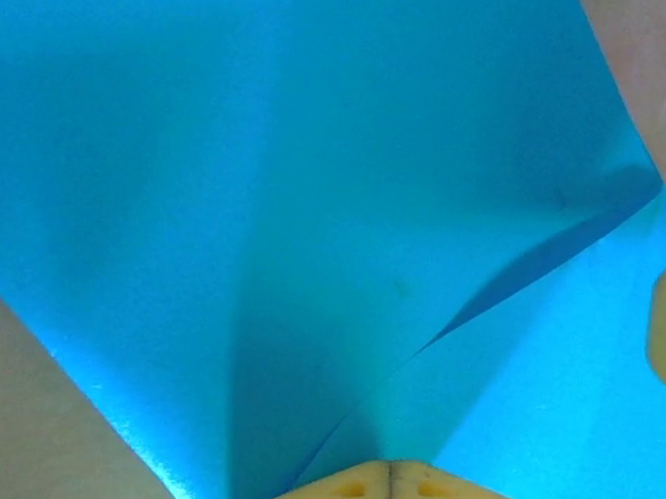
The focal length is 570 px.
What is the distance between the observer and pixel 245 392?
7.8 cm

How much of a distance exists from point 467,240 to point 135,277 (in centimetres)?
5.1

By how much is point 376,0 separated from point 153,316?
0.052m

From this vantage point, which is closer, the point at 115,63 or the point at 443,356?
the point at 115,63

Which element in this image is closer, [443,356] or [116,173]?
[116,173]

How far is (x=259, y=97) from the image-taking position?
7.4 centimetres

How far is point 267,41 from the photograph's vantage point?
2.91 inches

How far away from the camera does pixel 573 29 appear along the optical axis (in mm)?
99

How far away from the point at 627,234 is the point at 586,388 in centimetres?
3.2

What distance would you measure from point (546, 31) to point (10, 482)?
10.2 centimetres

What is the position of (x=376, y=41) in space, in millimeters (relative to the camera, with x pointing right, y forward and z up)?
(6, 81, 29)

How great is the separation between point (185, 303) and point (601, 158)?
0.266 ft

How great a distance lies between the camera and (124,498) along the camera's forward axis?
2.94 inches

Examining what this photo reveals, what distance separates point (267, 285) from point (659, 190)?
0.084 meters

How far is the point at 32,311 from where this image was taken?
0.220ft

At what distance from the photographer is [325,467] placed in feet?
0.278

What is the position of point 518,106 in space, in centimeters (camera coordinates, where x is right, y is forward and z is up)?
(3.1, 9.5, 2.4)

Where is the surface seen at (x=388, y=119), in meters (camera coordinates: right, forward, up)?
(0.008, 0.084, 0.019)

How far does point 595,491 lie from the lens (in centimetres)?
11.3

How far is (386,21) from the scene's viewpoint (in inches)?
3.22
